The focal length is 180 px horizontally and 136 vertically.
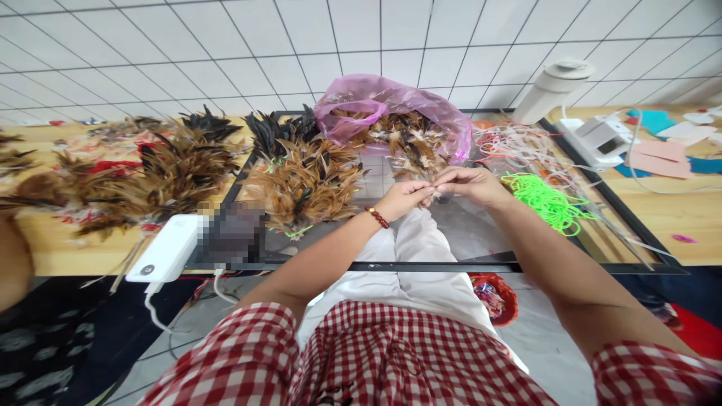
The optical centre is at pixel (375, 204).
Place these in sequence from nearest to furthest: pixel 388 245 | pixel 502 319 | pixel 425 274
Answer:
pixel 425 274, pixel 388 245, pixel 502 319

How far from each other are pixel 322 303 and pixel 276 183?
36.9cm

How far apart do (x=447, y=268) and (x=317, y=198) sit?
0.276 meters

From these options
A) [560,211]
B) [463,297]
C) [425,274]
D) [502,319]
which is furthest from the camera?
[502,319]

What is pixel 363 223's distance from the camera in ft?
0.892

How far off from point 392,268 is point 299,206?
209 millimetres

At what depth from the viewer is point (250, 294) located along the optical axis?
0.212 metres

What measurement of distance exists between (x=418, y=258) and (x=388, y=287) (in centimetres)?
12.1

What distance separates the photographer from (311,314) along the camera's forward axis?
0.403 meters

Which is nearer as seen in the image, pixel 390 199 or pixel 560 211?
pixel 390 199

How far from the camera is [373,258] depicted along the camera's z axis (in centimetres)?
50.1

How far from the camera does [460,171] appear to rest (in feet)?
0.894

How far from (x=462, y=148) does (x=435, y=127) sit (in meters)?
0.134

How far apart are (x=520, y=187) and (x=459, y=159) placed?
5.74 inches

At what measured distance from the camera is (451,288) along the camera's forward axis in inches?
15.91

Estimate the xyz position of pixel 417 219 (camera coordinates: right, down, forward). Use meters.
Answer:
(0.133, 0.063, 0.566)

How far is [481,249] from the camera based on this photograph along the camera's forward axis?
1056 mm

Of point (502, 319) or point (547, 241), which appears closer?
point (547, 241)

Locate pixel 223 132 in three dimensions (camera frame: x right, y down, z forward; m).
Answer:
(-0.405, -0.257, 0.475)

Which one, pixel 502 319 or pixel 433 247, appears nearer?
pixel 433 247

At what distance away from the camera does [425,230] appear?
507 mm

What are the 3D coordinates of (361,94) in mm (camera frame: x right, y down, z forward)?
(-34, -346, 421)

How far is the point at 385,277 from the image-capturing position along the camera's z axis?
1.525 feet
